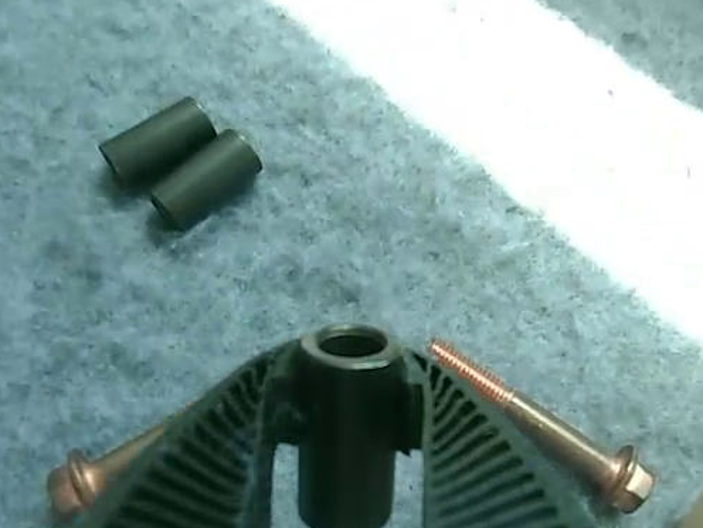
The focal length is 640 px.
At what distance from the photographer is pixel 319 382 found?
0.108m

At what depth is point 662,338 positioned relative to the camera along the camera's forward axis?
0.687 feet

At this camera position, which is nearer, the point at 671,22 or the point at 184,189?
the point at 184,189

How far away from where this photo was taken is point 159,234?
0.692 feet

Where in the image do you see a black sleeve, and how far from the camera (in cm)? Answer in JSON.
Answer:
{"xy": [345, 435], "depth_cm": 11.0}

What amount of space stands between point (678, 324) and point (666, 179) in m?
0.056

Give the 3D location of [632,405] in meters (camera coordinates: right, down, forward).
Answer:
(0.089, 0.045, 0.201)

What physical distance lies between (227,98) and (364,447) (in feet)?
0.517

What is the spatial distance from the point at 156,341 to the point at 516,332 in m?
0.113

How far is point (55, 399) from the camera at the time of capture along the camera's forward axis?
0.191 metres

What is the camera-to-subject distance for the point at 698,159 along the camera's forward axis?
236 mm

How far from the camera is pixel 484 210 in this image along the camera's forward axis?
0.728 feet

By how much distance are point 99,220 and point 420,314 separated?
4.25 inches

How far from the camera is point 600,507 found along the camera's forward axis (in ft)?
0.619

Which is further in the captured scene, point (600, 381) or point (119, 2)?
point (119, 2)

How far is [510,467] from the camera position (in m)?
0.092

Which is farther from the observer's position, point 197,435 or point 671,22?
point 671,22

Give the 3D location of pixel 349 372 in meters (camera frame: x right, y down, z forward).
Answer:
(0.000, 0.018, 0.106)
